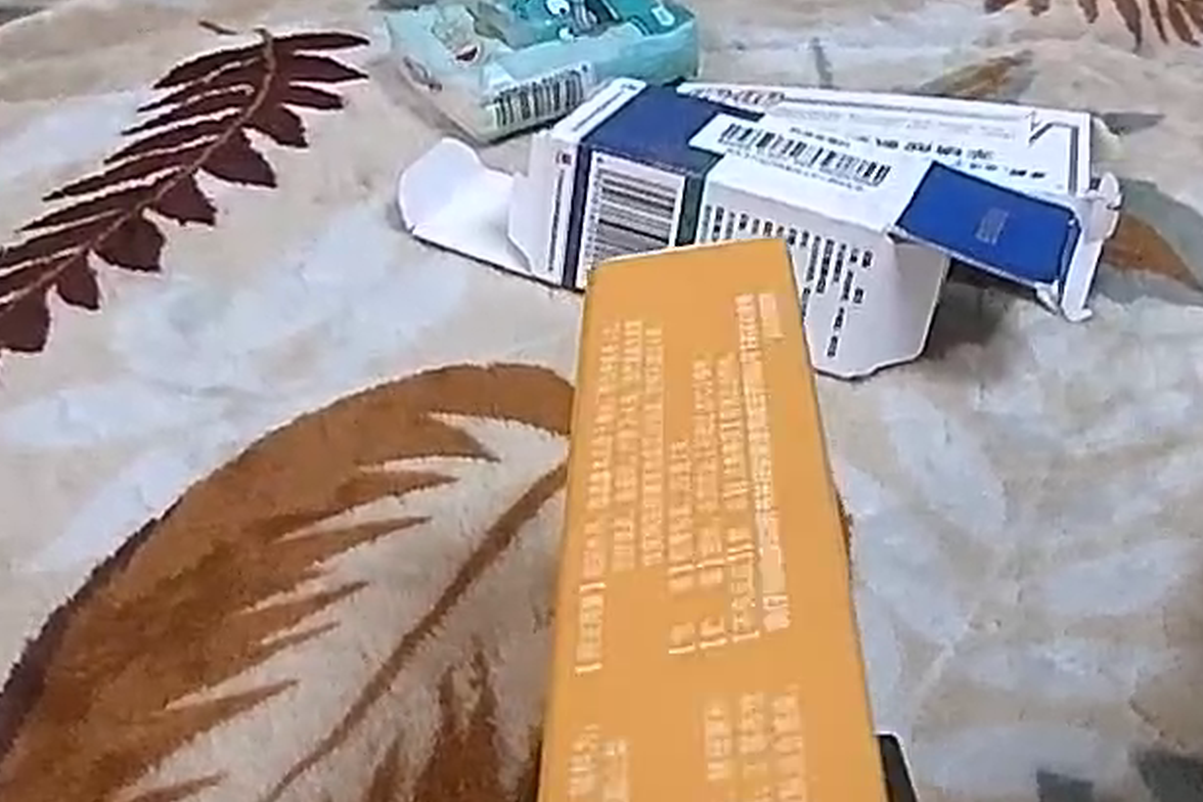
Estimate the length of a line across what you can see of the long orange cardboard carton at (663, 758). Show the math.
Physical span ≈ 2.3 cm
Edge pixels: (540, 752), (882, 770)
Span in the image = √((882 - 540)² + (770 - 752)²) = 342 px
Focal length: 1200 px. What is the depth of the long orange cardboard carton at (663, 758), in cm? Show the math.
Distance from the camera = focal length × physical span / span in the image = 1200 × 2.3 / 342 = 8.1 cm
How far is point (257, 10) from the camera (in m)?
0.344
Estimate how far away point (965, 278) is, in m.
0.273
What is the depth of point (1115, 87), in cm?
35.7
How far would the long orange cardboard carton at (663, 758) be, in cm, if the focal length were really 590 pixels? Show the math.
Distance from the camera = focal length × physical span / span in the image = 590 × 2.3 / 342 = 4.0 cm
